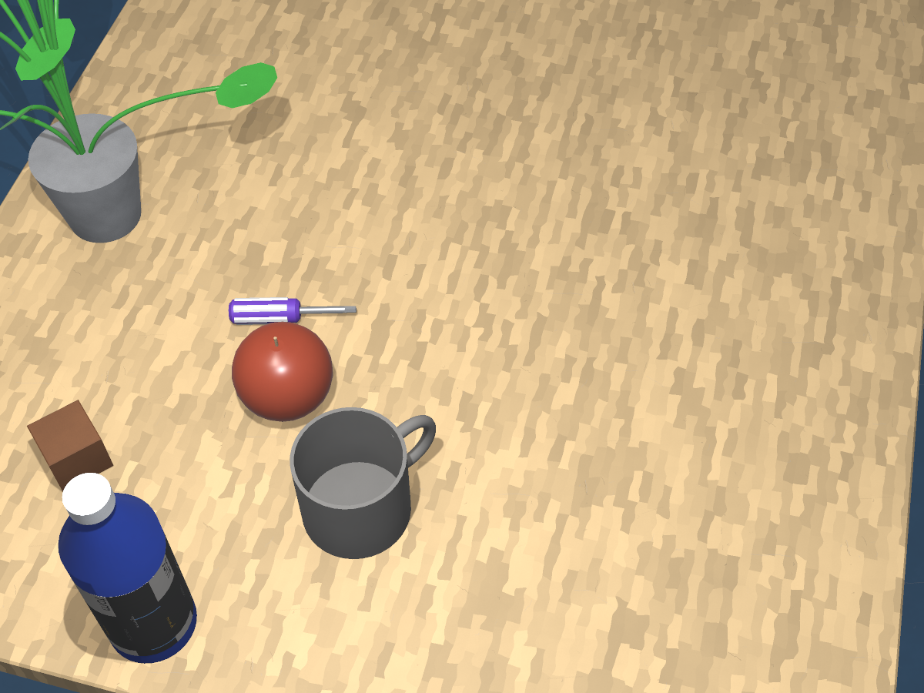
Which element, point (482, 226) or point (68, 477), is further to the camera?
point (482, 226)

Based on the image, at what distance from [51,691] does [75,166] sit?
771mm

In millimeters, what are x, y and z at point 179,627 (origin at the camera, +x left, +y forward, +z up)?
(205, 927, -204)

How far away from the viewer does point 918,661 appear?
1600mm

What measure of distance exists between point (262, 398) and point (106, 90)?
452 millimetres

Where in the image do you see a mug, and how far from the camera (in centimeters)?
[353,475], 102.8 centimeters

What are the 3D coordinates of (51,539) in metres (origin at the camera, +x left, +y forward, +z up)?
(0.322, 1.001, -0.151)

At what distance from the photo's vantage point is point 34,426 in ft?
3.310

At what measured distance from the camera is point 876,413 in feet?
3.491

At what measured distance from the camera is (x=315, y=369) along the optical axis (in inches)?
40.06

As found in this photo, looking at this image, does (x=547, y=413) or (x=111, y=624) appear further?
(x=547, y=413)

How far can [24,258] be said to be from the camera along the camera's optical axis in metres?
1.162

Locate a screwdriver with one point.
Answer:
[275,310]

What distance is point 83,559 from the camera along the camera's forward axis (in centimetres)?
82.0

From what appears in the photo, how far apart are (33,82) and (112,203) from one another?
1197 mm

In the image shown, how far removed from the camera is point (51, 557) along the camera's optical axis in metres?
0.993

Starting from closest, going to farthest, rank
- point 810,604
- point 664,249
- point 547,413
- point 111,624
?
1. point 111,624
2. point 810,604
3. point 547,413
4. point 664,249

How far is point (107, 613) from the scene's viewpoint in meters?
0.868

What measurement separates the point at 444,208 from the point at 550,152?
12.4 cm
